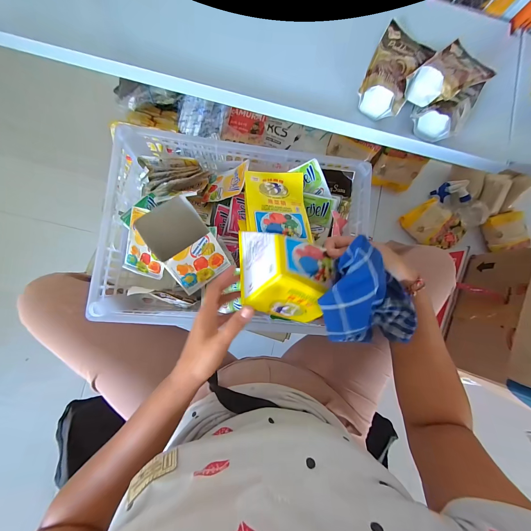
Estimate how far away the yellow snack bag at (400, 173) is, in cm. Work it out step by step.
Edge pixels: (372, 184), (428, 159)
True size: about 20.3 cm
Size in the image = sqrt((428 - 372)^2 + (184 - 159)^2) = 61 px
Focal length: about 240 px
Distance = focal length * true size / size in the image = 240 * 20.3 / 61 = 79.9 cm
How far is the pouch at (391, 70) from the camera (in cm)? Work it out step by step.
Edge pixels: (411, 38), (364, 115)
True size: about 14.6 cm
Size in the image = sqrt((411 - 364)^2 + (115 - 38)^2) = 90 px
Distance = focal length * true size / size in the image = 240 * 14.6 / 90 = 38.9 cm
